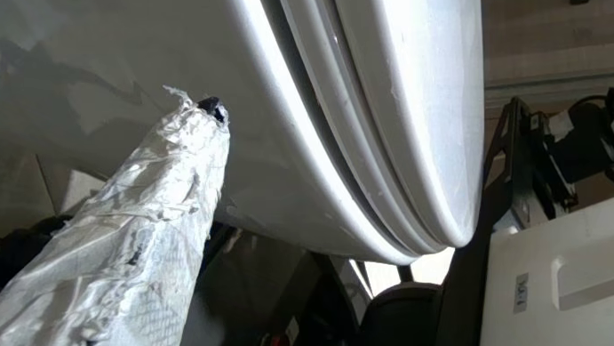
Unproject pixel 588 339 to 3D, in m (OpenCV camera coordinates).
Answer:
(0.168, 0.100, 0.328)

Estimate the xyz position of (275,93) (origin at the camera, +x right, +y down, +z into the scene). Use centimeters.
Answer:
(-1.0, -2.8, 20.2)

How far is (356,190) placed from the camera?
0.803 feet

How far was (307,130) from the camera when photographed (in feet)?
0.71

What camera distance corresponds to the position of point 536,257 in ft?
1.37

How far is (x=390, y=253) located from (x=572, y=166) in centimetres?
46.4

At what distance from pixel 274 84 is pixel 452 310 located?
28.5 centimetres

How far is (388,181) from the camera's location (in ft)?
0.79

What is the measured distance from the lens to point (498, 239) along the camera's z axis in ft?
1.55

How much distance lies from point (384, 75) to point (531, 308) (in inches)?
9.88

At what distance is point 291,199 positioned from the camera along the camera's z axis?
0.26m

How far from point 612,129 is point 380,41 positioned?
553 mm

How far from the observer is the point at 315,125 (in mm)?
216

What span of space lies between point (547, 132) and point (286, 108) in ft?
1.85

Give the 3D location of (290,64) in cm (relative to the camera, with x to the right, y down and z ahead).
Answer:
(-0.5, -3.7, 19.7)

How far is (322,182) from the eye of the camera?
0.23 m

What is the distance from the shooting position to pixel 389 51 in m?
0.19
